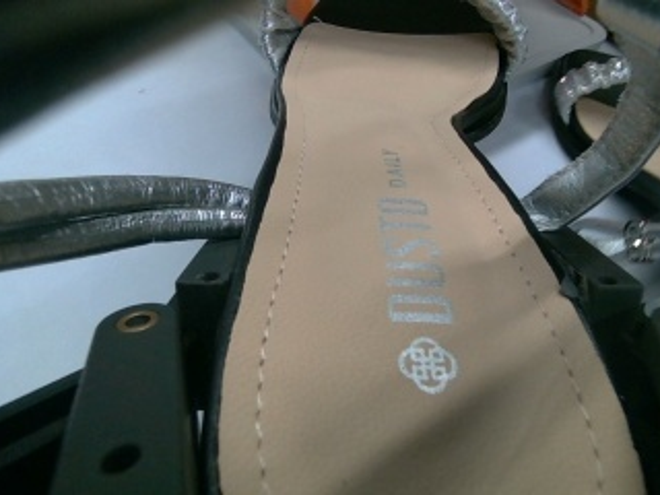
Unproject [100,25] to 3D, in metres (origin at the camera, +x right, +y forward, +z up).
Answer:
(-0.143, 0.289, 0.139)

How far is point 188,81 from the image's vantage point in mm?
264

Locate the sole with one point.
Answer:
[378,310]

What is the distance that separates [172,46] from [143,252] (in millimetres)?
156

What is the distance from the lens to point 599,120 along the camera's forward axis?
0.247 meters

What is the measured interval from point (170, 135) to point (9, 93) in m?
0.089

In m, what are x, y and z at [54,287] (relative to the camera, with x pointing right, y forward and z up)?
(-0.107, 0.182, -0.016)

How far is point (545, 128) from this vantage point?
26.4 cm

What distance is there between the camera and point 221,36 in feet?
0.962

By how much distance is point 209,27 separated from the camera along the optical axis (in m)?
0.299

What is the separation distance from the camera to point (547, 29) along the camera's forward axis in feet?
1.027

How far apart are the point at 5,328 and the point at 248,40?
214mm

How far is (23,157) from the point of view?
8.66 inches

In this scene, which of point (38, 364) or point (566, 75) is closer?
point (38, 364)

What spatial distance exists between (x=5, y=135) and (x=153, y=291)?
122mm

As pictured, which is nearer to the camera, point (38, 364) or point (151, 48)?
point (38, 364)

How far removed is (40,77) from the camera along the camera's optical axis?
0.255 metres

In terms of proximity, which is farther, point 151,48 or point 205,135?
point 151,48
